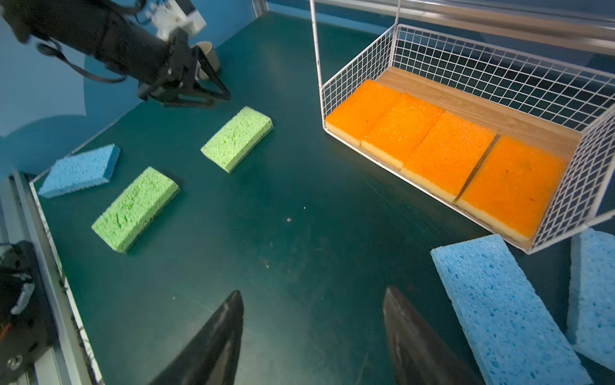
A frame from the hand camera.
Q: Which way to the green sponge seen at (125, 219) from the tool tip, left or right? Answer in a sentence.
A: The side of the gripper that the green sponge seen at (125, 219) is on is the left.
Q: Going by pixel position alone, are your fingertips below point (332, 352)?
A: No.
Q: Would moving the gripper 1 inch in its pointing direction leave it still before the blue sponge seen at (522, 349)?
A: Yes
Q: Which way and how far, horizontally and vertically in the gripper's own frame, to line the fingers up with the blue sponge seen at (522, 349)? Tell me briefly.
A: The gripper should go 19.0 centimetres right and 12.7 centimetres down.
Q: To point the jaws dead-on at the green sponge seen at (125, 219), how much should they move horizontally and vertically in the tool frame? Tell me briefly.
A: Go 27.5 centimetres left and 11.2 centimetres down.
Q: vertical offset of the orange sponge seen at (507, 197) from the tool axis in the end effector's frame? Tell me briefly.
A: Move 4.0 centimetres down.
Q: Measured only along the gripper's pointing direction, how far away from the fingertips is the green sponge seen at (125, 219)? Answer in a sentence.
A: Counting only the direction the gripper points, the green sponge seen at (125, 219) is ahead of the jaw tips by 20.4 centimetres.
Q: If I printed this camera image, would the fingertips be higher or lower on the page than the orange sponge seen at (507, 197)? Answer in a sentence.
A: The fingertips are lower in the camera image.
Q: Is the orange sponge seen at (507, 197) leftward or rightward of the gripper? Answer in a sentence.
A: With respect to the fingers, the orange sponge seen at (507, 197) is located on the right.
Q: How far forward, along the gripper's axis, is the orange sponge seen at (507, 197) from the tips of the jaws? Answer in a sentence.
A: The forward offset of the orange sponge seen at (507, 197) from the gripper's fingertips along the approach axis is 14.2 centimetres.
